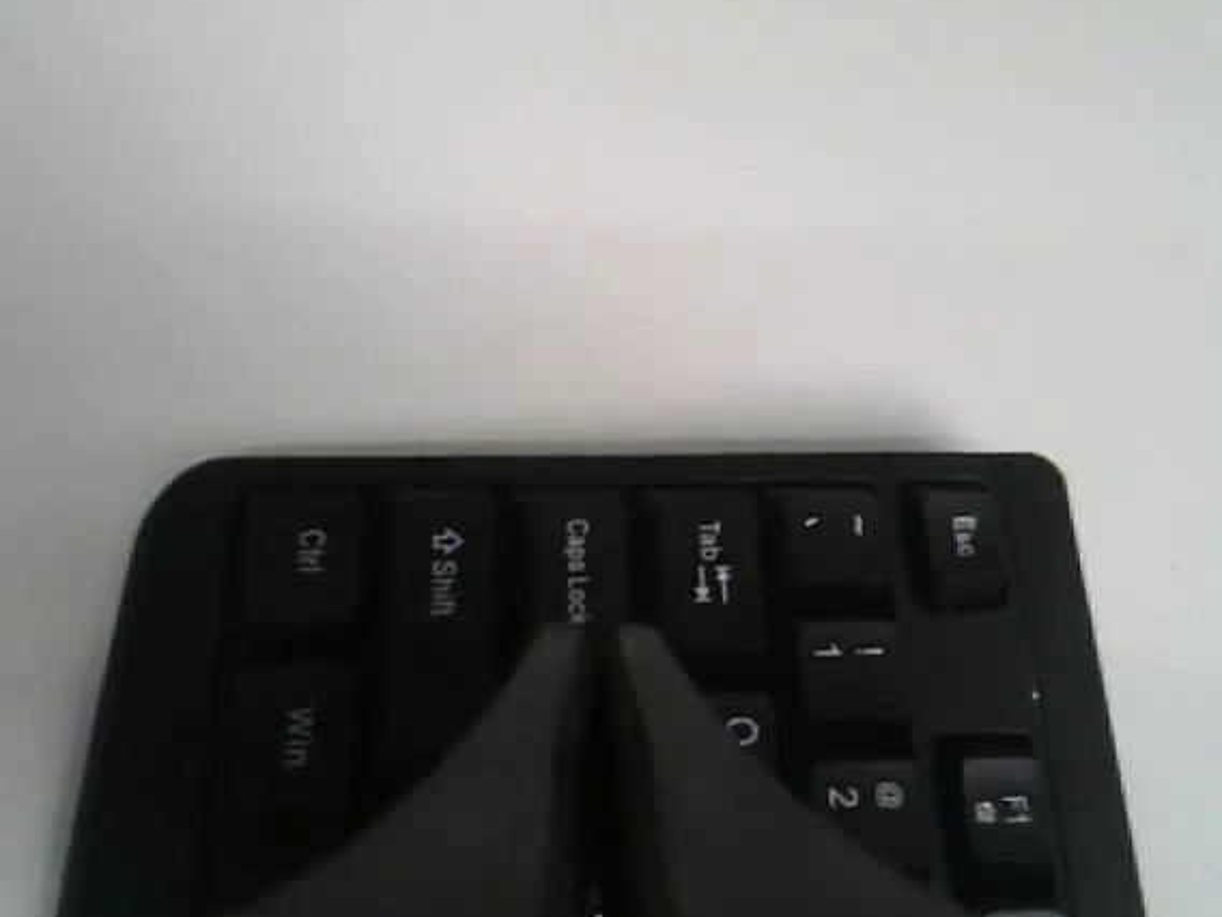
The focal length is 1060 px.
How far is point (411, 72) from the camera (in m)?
0.196
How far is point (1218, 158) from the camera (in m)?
0.212
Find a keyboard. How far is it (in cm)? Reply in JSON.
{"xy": [874, 614], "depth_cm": 15.2}
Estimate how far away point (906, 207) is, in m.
0.199
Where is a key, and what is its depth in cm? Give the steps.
Position in the image: (300, 543)
Edges: (303, 491), (303, 627)
Span in the image = 627 - 491 = 136 px
Actual span ≈ 2.0 cm
Depth = focal length × actual span / span in the image = 1060 × 2.0 / 136 = 15.6 cm
